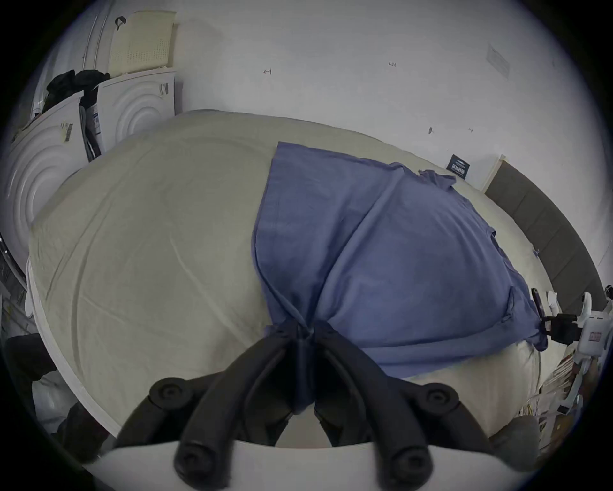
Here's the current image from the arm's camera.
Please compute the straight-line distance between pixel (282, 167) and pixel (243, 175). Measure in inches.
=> Roughly 2.9 inches.
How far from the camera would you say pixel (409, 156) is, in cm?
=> Roughly 74.2 centimeters from the viewpoint.
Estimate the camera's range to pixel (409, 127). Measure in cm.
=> 77.9 centimeters from the camera.
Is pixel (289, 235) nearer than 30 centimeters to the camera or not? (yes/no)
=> Yes
